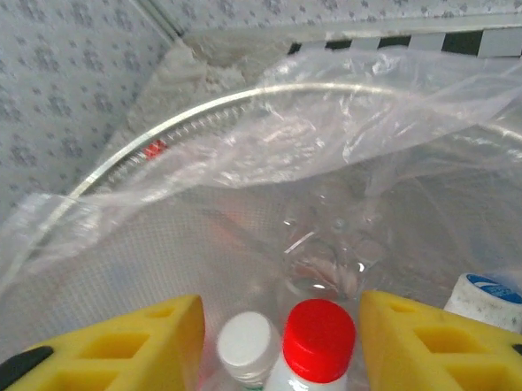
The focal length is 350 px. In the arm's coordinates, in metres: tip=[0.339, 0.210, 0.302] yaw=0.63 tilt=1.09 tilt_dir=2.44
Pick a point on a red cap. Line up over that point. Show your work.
Red cap: at (318, 340)
Spot straight below the gripper: (345, 341)
Gap right in the picture ≈ -0.009 m
Gap up in the picture ≈ 0.001 m
Picture right, in the arm's axes = (cos(yaw), sin(yaw)) = (cos(0.63), sin(0.63)) = (0.808, 0.589)
Picture up, in the arm's axes = (-sin(yaw), cos(yaw)) = (-0.589, 0.808)
Move = gap right × picture right + gap up × picture up = -0.009 × (0.808, 0.589) + 0.001 × (-0.589, 0.808) = (-0.008, -0.004) m
Goal = tip + move = (0.339, 0.210) + (-0.008, -0.004) = (0.331, 0.206) m
Length of the move = √((-0.008)² + (-0.004)²) = 0.009 m
Lined up before the move (within 0.02 m)? 0.009 < 0.02, so yes
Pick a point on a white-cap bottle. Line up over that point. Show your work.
White-cap bottle: at (480, 298)
Spot straight below the gripper: (345, 341)
Gap right in the picture ≈ 0.055 m
Gap up in the picture ≈ 0.018 m
Picture right, in the arm's axes = (cos(yaw), sin(yaw)) = (cos(0.63), sin(0.63)) = (0.808, 0.589)
Picture up, in the arm's axes = (-sin(yaw), cos(yaw)) = (-0.589, 0.808)
Move = gap right × picture right + gap up × picture up = 0.055 × (0.808, 0.589) + 0.018 × (-0.589, 0.808) = (0.034, 0.047) m
Goal = tip + move = (0.339, 0.210) + (0.034, 0.047) = (0.373, 0.257) m
Length of the move = √(0.034² + 0.047²) = 0.058 m
Lined up before the move (within 0.02 m)? 0.058 ≥ 0.02, so no
